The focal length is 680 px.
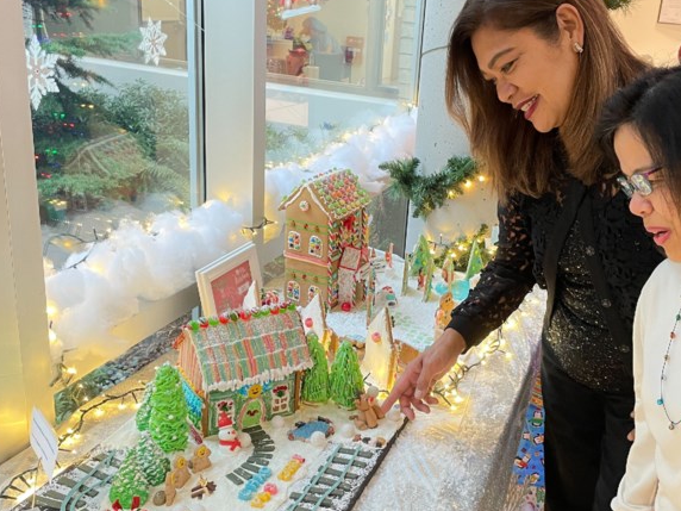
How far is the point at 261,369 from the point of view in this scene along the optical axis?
1461mm

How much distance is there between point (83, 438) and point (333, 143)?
1.97 m

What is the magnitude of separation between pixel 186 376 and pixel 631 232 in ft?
3.16

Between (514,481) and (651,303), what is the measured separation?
1.11 meters

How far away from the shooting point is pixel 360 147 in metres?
3.15

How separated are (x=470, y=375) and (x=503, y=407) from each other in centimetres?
17

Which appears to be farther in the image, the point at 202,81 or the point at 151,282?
the point at 202,81

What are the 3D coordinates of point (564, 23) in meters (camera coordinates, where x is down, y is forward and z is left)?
(-0.42, 1.21, -0.41)

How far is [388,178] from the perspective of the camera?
315cm

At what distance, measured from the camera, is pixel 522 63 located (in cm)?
124

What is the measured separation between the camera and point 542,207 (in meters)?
1.36

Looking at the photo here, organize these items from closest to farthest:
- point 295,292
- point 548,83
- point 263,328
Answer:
point 548,83 → point 263,328 → point 295,292

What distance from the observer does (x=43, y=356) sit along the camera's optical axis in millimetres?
1426

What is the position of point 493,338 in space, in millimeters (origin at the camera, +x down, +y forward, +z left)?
(248, 1983, -456)

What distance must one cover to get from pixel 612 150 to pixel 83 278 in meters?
1.19

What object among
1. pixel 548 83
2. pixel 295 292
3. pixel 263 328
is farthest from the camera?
pixel 295 292

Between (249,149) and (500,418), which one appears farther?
(249,149)

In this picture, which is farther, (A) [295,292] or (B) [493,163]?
(A) [295,292]

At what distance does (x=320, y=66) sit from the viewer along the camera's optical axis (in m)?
3.08

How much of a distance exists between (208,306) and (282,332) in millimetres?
255

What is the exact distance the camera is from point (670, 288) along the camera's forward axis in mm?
1002

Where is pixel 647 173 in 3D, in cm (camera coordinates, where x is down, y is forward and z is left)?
(-11, 86, -40)

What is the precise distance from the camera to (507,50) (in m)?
1.24
